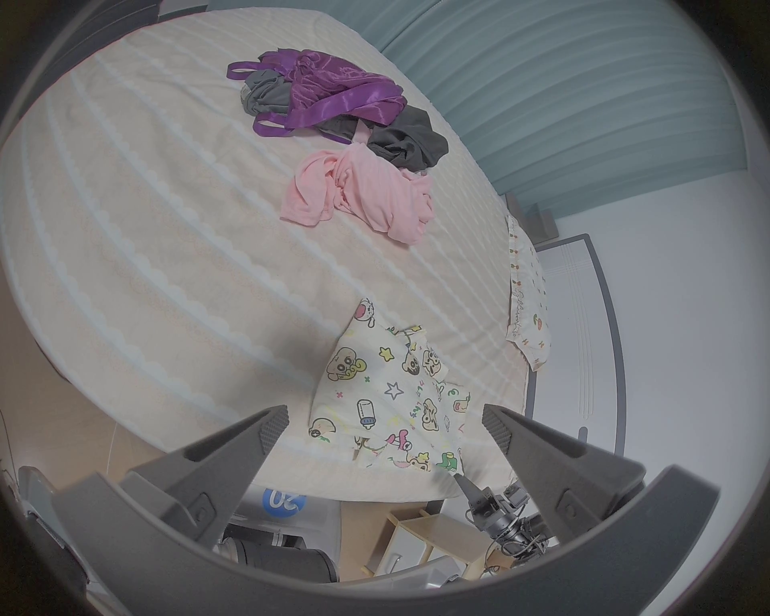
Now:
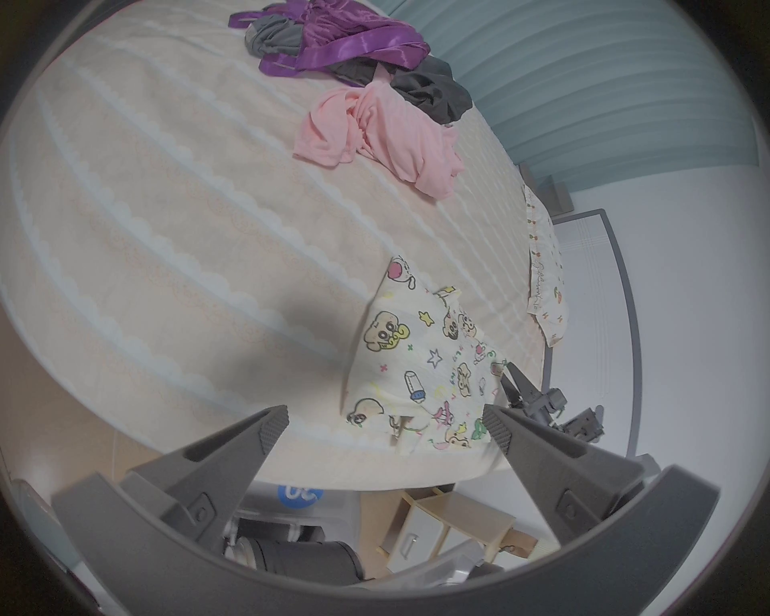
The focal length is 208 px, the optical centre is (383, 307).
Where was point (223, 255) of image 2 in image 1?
[225, 303]
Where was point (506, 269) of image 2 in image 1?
[482, 301]
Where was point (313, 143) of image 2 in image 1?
[297, 206]
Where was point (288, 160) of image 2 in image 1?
[276, 221]
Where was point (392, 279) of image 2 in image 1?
[356, 319]
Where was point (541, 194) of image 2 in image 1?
[527, 222]
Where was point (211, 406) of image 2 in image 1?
[212, 417]
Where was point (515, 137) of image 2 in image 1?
[502, 168]
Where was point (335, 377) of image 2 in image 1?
[307, 399]
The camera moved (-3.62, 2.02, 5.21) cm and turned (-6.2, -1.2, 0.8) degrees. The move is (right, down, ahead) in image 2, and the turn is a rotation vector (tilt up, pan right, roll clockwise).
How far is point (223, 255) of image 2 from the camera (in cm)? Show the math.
Same point in image 1: (225, 303)
Lens distortion: too large to triangulate
Depth by eye: about 14.6 cm
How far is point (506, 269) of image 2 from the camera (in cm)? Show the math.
Same point in image 1: (482, 301)
Lens distortion: too large to triangulate
Depth by eye: about 53.2 cm
